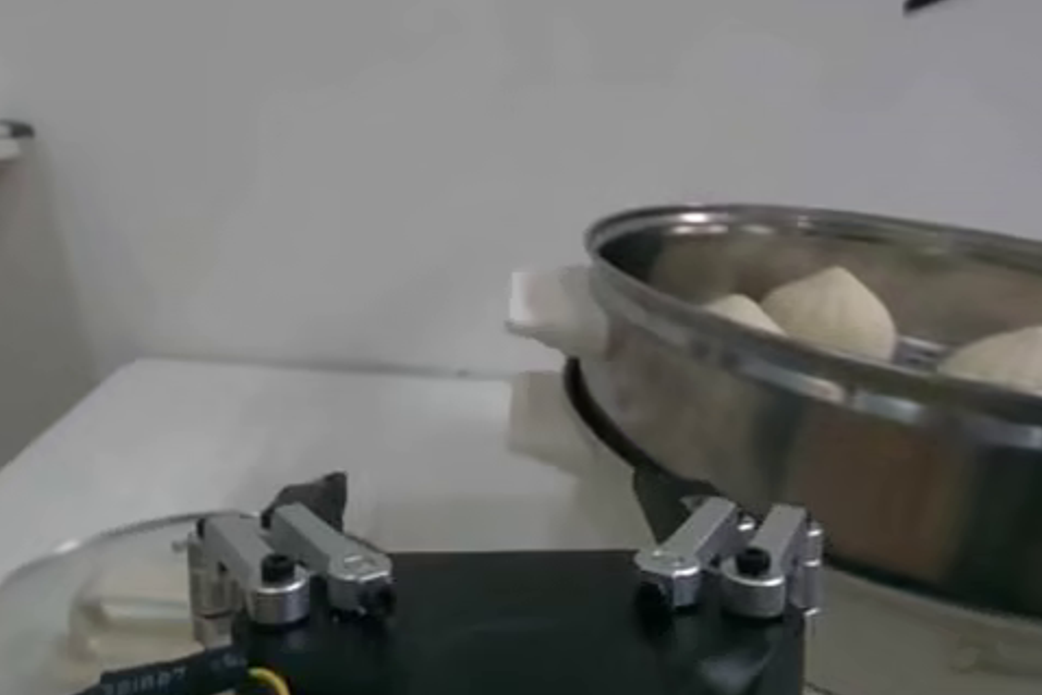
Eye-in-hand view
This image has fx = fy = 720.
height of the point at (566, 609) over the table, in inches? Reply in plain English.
Its height is 8.2 in.
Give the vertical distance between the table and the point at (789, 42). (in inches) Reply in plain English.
Its height is 12.8 in.
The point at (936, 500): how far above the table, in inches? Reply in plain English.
It's 7.2 in up.
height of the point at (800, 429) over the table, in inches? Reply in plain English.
It's 7.6 in up.
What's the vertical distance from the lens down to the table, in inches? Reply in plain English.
It's 11.8 in up.
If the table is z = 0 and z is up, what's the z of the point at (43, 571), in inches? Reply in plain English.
It's 0.0 in up.
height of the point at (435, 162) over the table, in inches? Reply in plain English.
Its height is 8.1 in.
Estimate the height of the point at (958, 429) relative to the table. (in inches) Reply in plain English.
It's 8.1 in up.
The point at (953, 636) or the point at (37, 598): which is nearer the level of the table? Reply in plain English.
The point at (37, 598) is lower.
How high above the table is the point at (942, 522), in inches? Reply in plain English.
Its height is 6.9 in.
